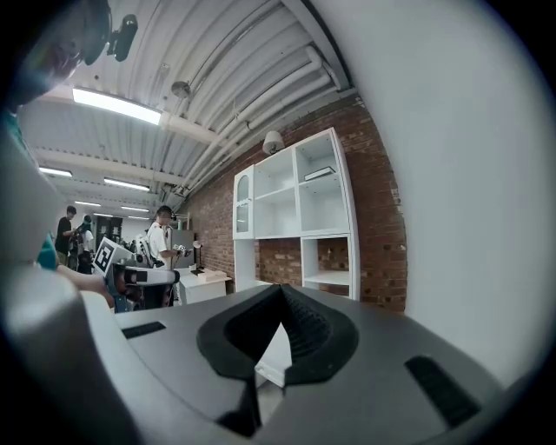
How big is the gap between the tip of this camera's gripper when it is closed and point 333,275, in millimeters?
776

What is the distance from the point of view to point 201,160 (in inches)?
73.13

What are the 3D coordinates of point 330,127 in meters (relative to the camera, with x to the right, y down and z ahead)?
(0.465, -0.870, 1.014)

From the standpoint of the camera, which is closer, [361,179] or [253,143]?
[361,179]

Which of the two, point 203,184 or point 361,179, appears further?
point 203,184

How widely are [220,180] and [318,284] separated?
2333 mm

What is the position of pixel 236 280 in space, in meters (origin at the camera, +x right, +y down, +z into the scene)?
(-0.401, 0.542, 1.132)

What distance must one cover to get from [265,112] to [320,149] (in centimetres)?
80.6

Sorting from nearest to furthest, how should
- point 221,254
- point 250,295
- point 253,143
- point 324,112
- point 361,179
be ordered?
point 250,295 → point 361,179 → point 324,112 → point 253,143 → point 221,254

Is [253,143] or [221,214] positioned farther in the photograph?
[221,214]

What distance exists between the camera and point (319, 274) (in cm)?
79.7

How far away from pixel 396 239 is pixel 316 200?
0.61 metres

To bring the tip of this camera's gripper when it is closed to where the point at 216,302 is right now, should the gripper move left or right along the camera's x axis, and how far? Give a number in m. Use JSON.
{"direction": "left", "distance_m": 0.032}

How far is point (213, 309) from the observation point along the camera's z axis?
2.38 inches

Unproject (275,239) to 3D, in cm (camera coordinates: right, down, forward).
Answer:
(-4.0, 17.2, 128.3)

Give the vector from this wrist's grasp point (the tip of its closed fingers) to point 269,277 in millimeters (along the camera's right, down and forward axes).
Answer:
(-98, 521, 1186)

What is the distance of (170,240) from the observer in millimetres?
2300

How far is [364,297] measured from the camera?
2.415 ft

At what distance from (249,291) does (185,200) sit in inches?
195.95

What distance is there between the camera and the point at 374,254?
743 mm

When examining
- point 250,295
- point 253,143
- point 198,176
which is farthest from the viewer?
point 198,176

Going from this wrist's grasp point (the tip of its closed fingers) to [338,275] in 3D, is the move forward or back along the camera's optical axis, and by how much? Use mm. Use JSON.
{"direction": "forward", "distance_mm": 605}

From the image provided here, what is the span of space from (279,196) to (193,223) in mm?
3018

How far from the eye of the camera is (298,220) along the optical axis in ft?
2.57

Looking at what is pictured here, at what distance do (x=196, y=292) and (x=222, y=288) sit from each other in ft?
1.11

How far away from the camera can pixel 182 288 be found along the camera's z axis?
61.64 inches

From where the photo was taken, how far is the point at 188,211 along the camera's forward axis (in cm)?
343.3
